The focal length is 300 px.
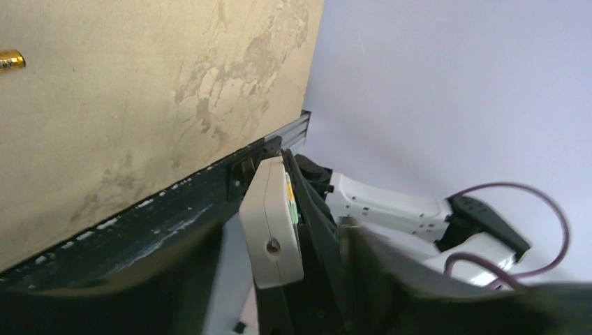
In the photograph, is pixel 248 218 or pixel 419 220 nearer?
pixel 248 218

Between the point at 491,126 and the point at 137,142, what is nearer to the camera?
the point at 137,142

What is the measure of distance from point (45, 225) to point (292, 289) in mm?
193

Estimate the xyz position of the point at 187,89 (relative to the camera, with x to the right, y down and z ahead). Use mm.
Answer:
(-124, -88, 327)

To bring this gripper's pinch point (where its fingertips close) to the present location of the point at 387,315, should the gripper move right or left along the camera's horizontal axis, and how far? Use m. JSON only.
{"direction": "right", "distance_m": 0.032}

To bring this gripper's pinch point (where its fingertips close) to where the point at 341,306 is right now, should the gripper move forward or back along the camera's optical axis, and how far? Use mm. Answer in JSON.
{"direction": "forward", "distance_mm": 38}

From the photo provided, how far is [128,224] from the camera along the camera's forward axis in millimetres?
303

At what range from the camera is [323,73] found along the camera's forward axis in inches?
29.48

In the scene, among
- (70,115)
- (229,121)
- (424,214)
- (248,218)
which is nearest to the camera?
(248,218)

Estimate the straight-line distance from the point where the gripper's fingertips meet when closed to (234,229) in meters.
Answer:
0.443

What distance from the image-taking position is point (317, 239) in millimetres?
201

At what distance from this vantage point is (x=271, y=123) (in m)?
0.590

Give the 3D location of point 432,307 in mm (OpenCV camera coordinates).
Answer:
(25, 26, 57)

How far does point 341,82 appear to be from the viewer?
74.1cm

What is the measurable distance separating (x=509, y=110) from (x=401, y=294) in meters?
0.722

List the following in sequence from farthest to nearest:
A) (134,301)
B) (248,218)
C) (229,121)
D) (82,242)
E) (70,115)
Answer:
(229,121)
(82,242)
(70,115)
(248,218)
(134,301)

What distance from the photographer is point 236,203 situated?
1.724 ft

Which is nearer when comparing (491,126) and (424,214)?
(424,214)

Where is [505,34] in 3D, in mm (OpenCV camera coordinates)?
(411, -272, 596)

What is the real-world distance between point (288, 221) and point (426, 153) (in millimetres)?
687

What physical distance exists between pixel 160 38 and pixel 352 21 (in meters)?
0.532

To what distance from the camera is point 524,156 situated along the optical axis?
65.6 cm

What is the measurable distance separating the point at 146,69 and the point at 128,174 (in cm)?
10.0

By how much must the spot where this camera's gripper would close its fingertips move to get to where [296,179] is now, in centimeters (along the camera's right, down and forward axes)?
(0.5, -1.8, 6.0)

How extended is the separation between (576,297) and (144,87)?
1.005ft

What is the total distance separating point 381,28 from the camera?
0.672 m

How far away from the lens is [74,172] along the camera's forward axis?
0.232 m
